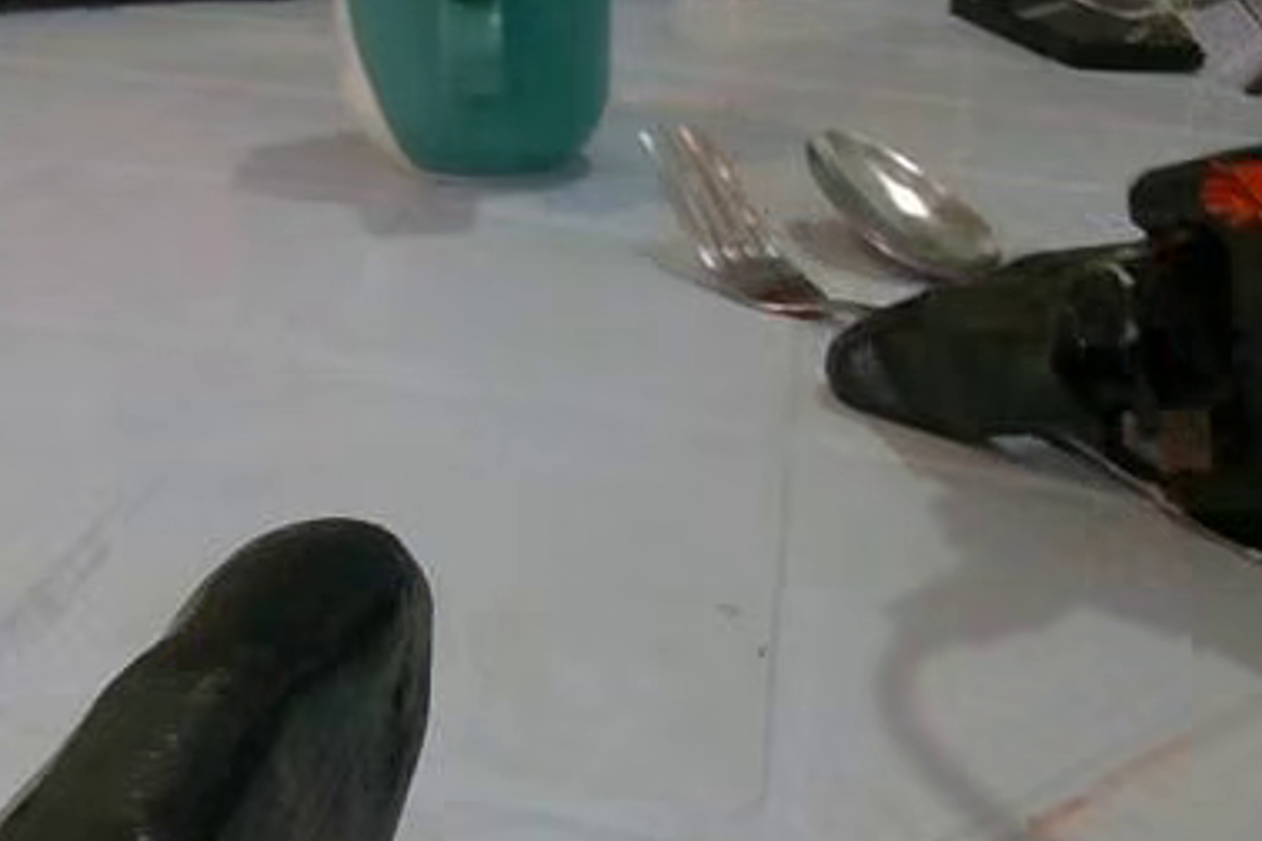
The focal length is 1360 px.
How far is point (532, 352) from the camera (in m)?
0.29
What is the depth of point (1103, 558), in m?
0.23
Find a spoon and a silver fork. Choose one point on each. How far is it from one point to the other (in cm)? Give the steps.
Spoon: pixel (909, 218), depth ≈ 34.6 cm
Silver fork: pixel (746, 258), depth ≈ 32.9 cm
Offset across the image ≈ 4.4 cm
Depth offset = 34.6 - 32.9 = 1.7 cm
Distance = sqrt(offset across the image^2 + depth offset^2) = sqrt(4.4^2 + 1.7^2) = 4.7 cm
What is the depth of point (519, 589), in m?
0.21
